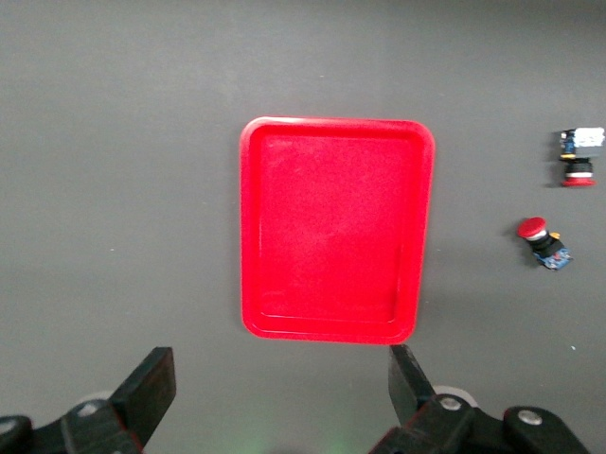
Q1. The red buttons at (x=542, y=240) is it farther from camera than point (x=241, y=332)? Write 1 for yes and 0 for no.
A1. 0

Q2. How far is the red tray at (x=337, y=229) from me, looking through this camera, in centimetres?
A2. 55.6

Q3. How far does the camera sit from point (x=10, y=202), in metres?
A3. 0.574

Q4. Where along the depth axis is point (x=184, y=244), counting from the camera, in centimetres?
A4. 57.5

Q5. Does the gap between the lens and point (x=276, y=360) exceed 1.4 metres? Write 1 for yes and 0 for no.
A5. 0

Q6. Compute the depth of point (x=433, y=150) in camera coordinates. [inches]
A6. 19.8

